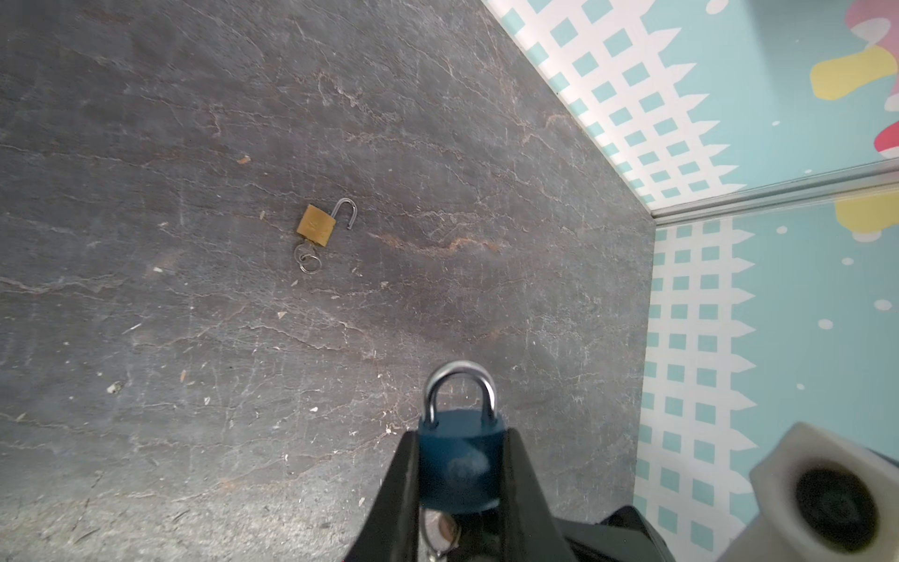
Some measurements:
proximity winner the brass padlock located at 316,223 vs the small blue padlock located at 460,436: The small blue padlock
